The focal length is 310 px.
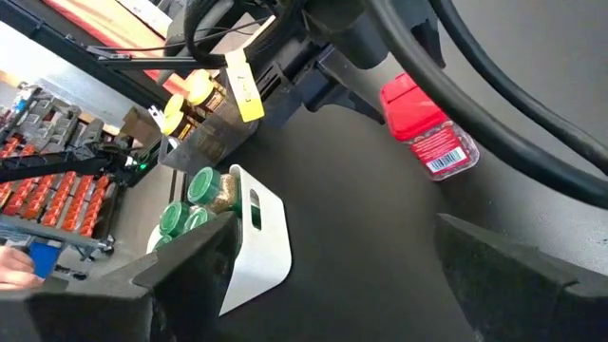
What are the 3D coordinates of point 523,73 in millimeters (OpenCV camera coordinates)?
(202, -93, 288)

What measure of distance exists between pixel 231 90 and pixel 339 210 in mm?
309

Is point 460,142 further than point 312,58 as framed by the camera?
Yes

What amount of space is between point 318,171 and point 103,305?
1.196 feet

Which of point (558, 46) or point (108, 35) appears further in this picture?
point (108, 35)

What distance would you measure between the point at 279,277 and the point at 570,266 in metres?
0.312

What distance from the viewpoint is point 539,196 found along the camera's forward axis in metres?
0.234

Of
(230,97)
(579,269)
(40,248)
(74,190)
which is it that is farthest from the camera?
(74,190)

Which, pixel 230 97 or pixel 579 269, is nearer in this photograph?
pixel 579 269

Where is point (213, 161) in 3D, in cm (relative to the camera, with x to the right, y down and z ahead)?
(-18.0, -2.0, 58.6)

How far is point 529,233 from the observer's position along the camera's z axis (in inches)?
8.93

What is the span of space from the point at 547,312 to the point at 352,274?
9.91 inches

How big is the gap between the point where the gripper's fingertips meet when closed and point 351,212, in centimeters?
23.6

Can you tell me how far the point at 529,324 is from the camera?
0.067m

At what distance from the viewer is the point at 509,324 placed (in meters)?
0.073

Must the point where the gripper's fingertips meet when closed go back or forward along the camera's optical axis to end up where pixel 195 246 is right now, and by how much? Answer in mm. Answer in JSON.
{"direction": "back", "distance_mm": 33}

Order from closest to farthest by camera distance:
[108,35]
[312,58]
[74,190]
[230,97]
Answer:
[312,58] < [230,97] < [108,35] < [74,190]

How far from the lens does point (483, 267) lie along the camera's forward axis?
0.266 ft

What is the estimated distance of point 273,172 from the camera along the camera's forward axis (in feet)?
1.546

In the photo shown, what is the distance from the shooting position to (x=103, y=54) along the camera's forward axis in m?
0.598

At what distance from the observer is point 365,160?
36.4cm

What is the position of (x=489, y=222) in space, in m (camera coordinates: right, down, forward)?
(0.146, 0.040, 0.247)

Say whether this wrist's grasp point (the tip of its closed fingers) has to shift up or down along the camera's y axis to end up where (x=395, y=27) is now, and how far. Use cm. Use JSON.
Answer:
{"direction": "up", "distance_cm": 6.1}

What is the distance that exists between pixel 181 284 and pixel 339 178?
31.6 centimetres

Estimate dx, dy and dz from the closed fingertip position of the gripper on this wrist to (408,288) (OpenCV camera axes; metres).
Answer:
(0.075, 0.080, 0.154)

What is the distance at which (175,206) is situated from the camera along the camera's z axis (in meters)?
0.371

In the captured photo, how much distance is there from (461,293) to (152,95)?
739mm
